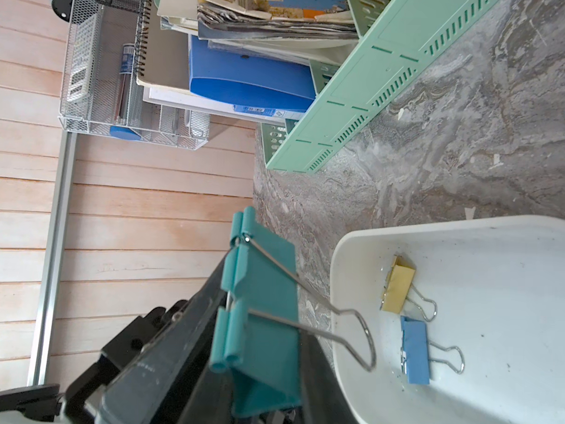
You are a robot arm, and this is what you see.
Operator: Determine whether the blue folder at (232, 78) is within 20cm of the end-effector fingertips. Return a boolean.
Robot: False
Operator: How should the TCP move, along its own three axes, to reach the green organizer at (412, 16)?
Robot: Right by 12.4cm, up by 8.1cm, forward by 24.2cm.
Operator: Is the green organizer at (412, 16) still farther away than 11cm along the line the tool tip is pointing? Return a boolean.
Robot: True
